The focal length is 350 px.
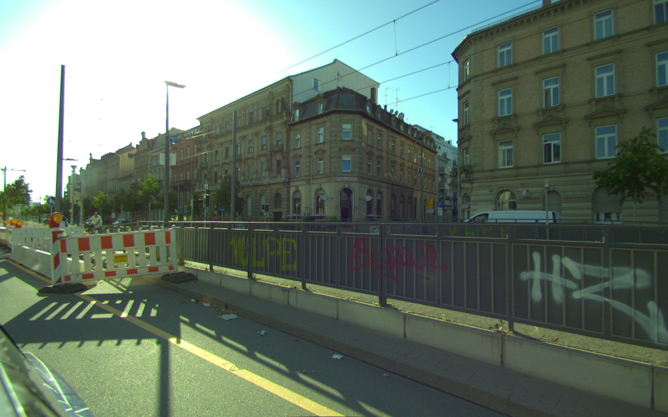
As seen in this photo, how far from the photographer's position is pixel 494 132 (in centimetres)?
2630

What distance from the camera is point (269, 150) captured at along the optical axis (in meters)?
46.3

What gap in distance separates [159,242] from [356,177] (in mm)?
31610

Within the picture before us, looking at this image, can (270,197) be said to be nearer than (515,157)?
No

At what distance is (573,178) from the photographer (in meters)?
22.8

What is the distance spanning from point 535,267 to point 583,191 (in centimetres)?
2443

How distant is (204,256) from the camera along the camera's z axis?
23.7ft

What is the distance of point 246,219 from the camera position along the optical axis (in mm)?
50123

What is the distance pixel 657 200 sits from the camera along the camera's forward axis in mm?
20006

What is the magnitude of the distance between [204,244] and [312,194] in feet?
109

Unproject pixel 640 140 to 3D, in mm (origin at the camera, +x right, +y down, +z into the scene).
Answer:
(16304, -3371, 18139)

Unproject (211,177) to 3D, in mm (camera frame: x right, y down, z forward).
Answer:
(-19653, -4926, 58175)

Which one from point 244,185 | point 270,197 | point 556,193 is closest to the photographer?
point 556,193

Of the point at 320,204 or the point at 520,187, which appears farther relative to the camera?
the point at 320,204

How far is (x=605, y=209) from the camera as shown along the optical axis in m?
22.0

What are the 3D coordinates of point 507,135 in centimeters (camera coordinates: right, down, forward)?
(1328, -523, 2581)

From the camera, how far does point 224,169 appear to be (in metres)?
55.1

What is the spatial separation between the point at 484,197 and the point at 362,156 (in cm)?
1566

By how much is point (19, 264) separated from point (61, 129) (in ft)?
39.3

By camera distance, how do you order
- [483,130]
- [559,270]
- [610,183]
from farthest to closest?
[483,130], [610,183], [559,270]

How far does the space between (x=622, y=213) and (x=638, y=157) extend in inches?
217

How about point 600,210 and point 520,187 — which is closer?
point 600,210

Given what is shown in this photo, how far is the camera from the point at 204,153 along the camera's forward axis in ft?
198
